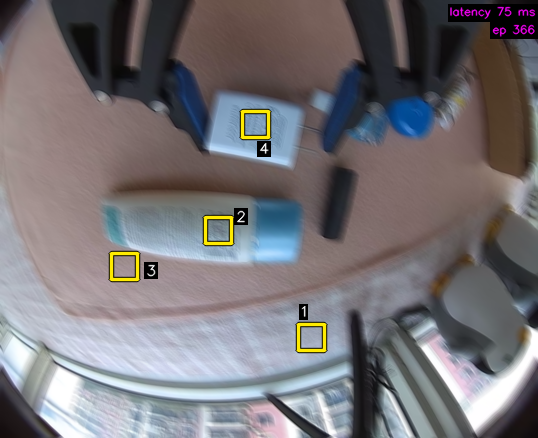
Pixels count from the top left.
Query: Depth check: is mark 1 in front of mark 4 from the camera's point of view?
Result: No
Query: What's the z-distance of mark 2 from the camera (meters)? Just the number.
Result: 0.119
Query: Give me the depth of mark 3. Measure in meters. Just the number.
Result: 0.153
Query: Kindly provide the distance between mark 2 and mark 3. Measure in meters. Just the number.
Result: 0.114
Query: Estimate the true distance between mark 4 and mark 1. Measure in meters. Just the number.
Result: 0.234
